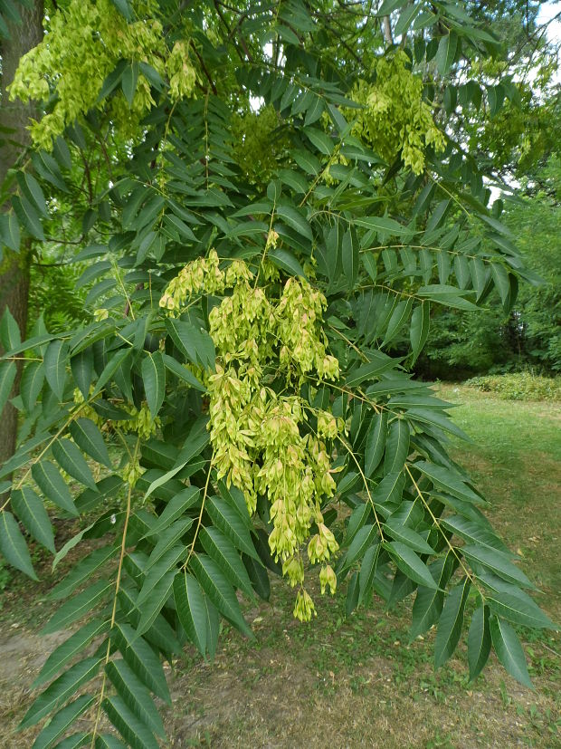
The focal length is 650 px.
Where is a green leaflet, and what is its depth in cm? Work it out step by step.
Location: (451, 622)
Opposite edges: (437, 667), (465, 577)
Size in the image = sqrt((465 - 437)^2 + (667 - 577)^2) = 94 px
Physical size ≈ 10.0 cm
Depth = focal length * physical size / size in the image = 650 * 10.0 / 94 = 69.1 cm
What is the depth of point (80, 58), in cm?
83.7
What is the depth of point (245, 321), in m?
0.737
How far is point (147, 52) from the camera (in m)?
0.865
